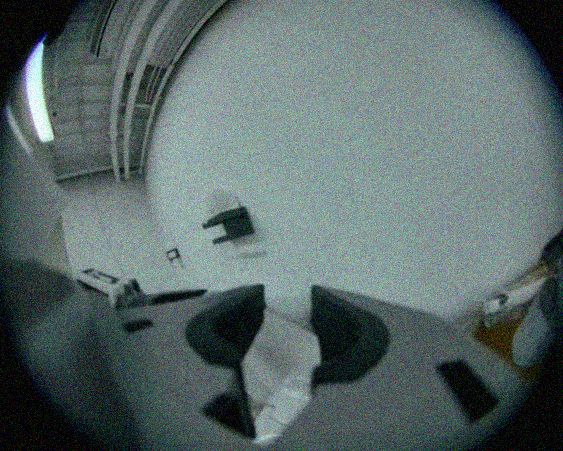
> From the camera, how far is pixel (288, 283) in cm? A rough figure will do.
43cm
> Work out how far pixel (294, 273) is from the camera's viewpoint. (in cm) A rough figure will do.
41cm
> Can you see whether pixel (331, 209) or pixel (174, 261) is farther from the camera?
Pixel (174, 261)
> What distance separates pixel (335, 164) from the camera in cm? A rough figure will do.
27cm
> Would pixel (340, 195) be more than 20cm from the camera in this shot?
Yes
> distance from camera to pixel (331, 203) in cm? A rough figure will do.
30cm
